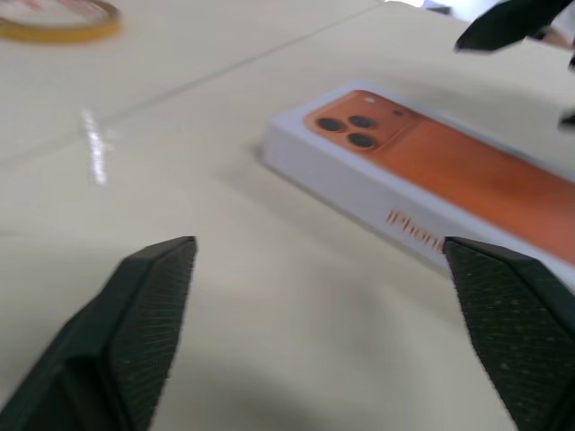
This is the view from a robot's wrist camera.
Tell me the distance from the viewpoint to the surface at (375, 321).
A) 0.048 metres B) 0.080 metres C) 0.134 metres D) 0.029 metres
C

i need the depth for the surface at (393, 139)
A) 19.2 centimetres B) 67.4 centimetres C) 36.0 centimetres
A

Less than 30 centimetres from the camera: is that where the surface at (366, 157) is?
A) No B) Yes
B

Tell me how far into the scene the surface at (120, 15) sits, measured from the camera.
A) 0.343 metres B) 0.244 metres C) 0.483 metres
A

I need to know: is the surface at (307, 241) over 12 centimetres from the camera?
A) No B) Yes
B

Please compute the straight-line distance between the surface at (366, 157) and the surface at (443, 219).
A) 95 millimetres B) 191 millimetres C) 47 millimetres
C

